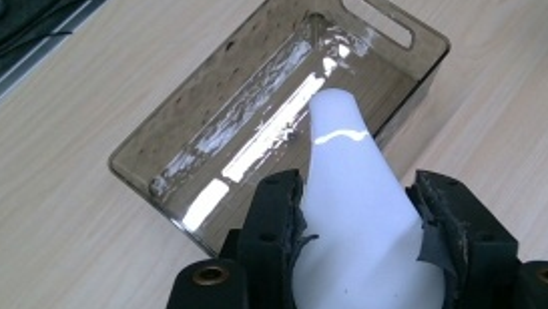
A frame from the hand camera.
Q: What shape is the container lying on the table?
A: It is rectangular with rounded corners.
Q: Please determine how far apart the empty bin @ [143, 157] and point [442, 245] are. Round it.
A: 34 centimetres.
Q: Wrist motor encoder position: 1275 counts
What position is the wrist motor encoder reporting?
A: 1275 counts.
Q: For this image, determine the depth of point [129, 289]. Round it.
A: 40 centimetres.
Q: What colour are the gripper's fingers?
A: The gripper's fingers are black.
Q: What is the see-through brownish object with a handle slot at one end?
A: A plastic storage bin.
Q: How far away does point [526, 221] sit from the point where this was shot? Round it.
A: 37 centimetres.
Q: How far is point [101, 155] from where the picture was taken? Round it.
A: 45 centimetres.
